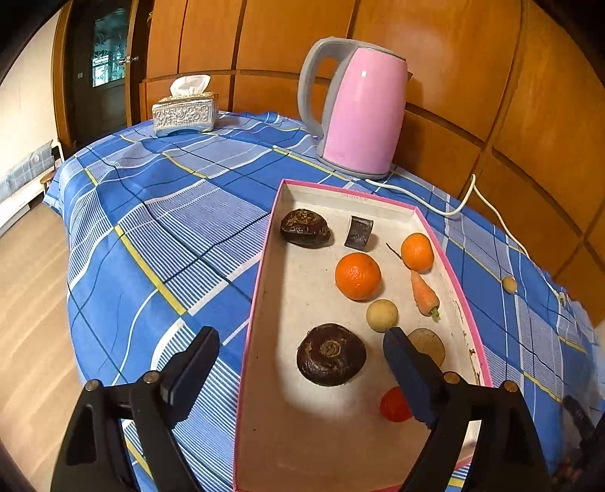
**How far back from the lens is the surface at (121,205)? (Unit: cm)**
24.3 centimetres

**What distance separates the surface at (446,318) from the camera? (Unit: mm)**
194 millimetres

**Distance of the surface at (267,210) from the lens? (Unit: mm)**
277 millimetres

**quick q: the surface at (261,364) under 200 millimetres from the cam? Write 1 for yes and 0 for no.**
1

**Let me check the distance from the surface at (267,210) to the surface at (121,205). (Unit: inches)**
8.2 inches

